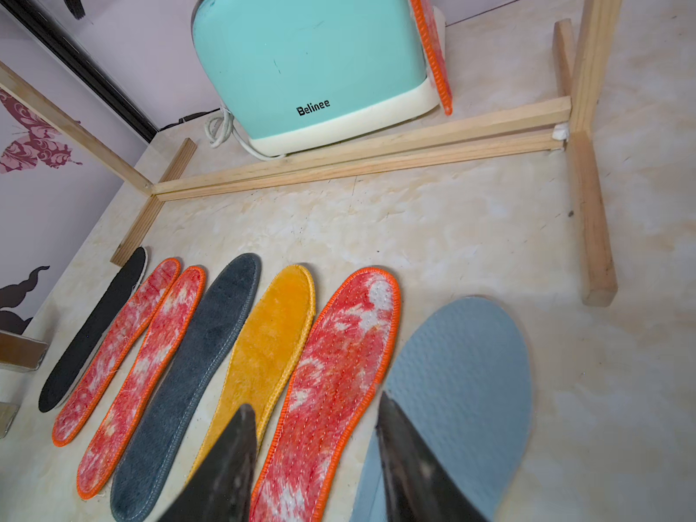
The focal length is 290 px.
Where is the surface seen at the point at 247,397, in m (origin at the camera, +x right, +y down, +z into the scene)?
(-0.091, 0.113, 0.255)

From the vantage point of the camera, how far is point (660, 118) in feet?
0.813

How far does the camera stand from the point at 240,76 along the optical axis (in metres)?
0.327

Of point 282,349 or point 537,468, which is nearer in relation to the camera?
point 537,468

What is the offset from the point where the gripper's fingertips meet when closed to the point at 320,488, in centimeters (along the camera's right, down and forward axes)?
(-1.0, 9.9, 11.0)

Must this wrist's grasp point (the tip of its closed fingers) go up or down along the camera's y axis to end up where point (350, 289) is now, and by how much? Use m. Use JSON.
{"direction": "up", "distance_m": 0.024}

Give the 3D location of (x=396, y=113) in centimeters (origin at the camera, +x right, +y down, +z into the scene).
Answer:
(5.2, -15.8, 33.8)

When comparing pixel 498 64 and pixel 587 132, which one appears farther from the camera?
pixel 498 64

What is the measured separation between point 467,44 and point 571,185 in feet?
0.823

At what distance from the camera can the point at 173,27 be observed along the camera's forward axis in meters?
0.529

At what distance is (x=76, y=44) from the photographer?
585mm

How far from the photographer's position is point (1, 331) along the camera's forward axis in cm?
38.6

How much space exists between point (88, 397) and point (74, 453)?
54mm

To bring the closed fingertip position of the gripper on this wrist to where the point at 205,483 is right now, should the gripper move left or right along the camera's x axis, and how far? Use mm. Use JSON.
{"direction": "left", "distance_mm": 21}

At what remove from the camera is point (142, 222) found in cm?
47.8

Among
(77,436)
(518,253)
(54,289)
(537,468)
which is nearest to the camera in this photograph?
(537,468)

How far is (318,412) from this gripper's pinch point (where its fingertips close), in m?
0.149

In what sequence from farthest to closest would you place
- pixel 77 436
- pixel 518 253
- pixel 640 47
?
pixel 77 436 > pixel 640 47 > pixel 518 253

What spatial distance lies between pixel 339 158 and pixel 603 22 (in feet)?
0.703

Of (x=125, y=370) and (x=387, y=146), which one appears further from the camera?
(x=125, y=370)

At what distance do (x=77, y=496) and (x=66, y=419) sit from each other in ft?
0.305

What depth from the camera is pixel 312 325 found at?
0.274 meters

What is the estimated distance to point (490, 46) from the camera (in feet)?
1.204

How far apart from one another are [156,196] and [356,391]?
0.491 metres

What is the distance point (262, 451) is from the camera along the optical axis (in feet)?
0.780

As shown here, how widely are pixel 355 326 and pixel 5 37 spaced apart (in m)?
0.878

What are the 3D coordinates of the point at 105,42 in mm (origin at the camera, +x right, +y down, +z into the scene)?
(-542, -453, 576)
